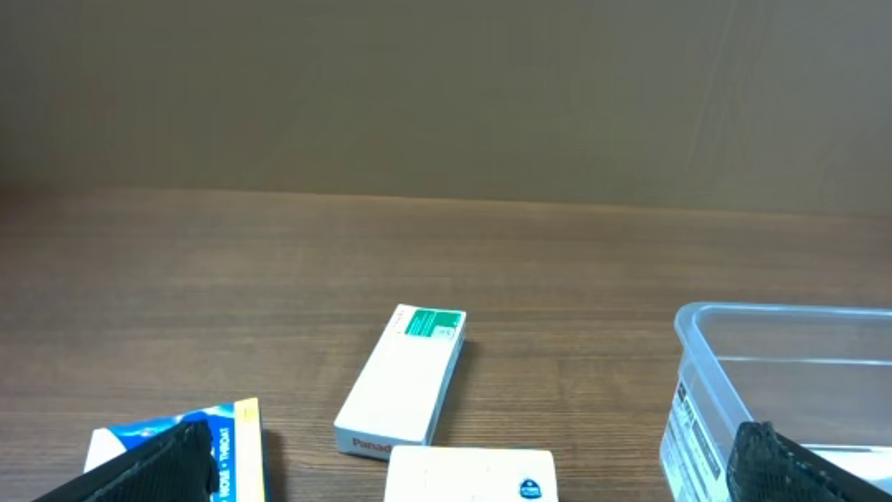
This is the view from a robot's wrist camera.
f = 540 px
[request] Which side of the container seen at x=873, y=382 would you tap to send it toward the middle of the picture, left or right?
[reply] right
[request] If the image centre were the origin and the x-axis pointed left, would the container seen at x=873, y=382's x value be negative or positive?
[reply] negative
